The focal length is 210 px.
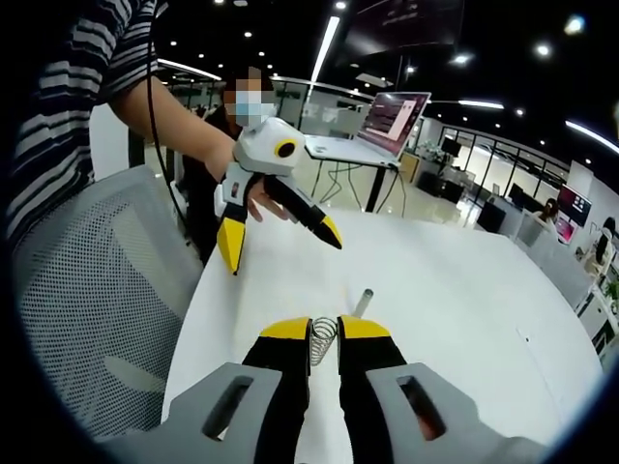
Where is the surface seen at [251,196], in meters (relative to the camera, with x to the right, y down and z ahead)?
(-0.097, -0.048, 0.291)

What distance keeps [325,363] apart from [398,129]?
621 millimetres

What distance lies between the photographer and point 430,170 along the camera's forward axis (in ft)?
13.347

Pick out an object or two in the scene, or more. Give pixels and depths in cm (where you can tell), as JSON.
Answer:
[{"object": "mesh chair", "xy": [87, 289]}, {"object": "pin", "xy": [364, 303], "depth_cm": 22.4}, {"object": "spring", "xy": [325, 341]}]

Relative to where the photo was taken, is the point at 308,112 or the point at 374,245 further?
the point at 308,112

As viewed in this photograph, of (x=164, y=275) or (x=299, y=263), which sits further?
(x=299, y=263)

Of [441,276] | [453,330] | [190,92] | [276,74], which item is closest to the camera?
[453,330]

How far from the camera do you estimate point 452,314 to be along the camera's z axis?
10.80 inches

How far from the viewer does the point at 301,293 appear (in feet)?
0.907

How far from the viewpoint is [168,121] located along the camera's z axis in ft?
0.654

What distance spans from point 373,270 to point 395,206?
2881 millimetres

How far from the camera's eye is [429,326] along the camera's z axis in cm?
25.1

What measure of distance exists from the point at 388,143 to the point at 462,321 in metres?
0.532

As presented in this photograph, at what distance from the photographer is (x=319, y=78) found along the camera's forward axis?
4463mm

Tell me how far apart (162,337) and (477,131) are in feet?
21.397

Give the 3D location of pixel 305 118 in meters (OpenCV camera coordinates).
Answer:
(-0.330, -3.002, 4.973)

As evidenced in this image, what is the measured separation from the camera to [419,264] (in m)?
0.396

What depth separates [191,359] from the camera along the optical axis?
153 millimetres
